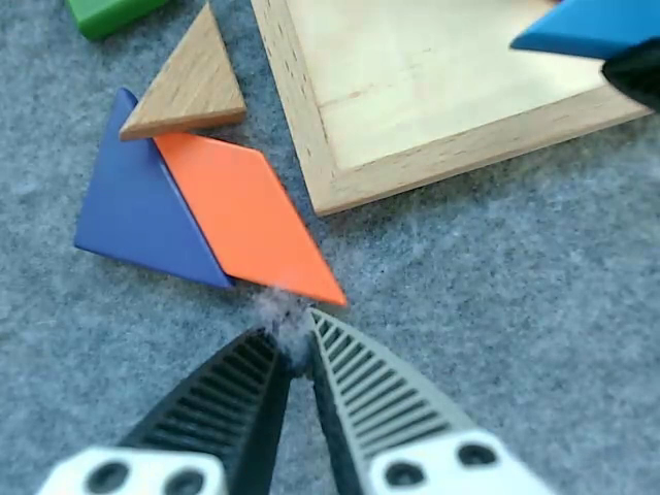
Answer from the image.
Input: Where along the depth axis is the surface at <122, 167>, counting from the camera? In meters, please. Return JSON.
Output: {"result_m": 0.130}
Input: Would you say the surface at <39, 22> is behind the surface at <242, 341>, depth-wise, from the camera's view? Return JSON.
Output: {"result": true}
Input: Has the surface at <153, 96> got more than 0.2 m of space between it and the camera? Return JSON.
Output: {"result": false}
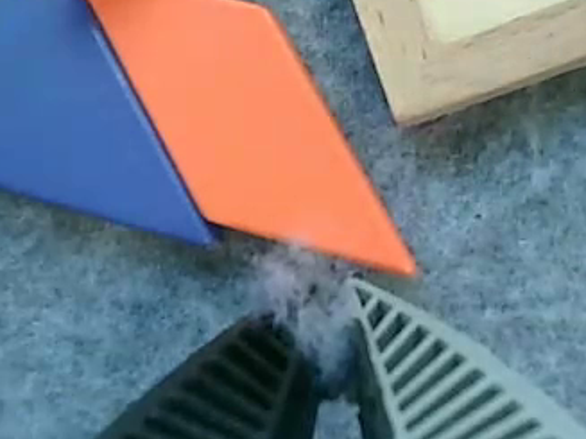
Input: Where along the depth axis is the surface at <572, 101>, counting from the camera? In meters, please. Return JSON.
Output: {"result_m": 0.127}
Input: Would you say the surface at <81, 101> is behind the surface at <536, 427>, depth-wise, from the camera's view? Return JSON.
Output: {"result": true}
Input: Has the surface at <409, 2> got more than 0.2 m of space between it and the camera? Return JSON.
Output: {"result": false}
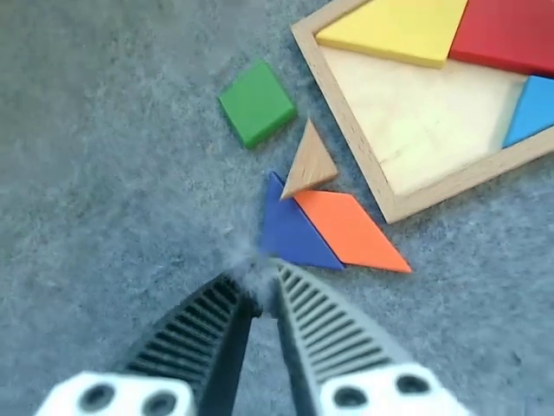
Input: Where along the depth axis is the surface at <316, 203>, counting from the camera? In meters, please. Return JSON.
Output: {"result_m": 0.203}
Input: Would you say the surface at <363, 239> is behind the surface at <120, 70>, depth-wise, from the camera's view? Return JSON.
Output: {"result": false}
Input: Has the surface at <69, 74> got more than 0.58 m of space between it and the camera? Return JSON.
Output: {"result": false}
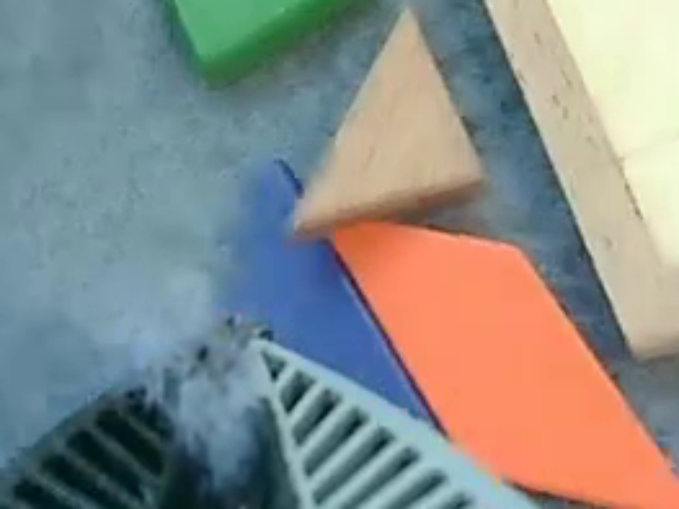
Input: Where along the depth axis is the surface at <300, 184>, counting from the camera? In meters, please. Return JSON.
Output: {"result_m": 0.204}
Input: Would you say the surface at <151, 200> is behind the surface at <654, 164>, depth-wise, from the camera's view? Return JSON.
Output: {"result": true}
Input: Has the surface at <484, 71> got more than 0.1 m of space between it and the camera? Return JSON.
Output: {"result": true}
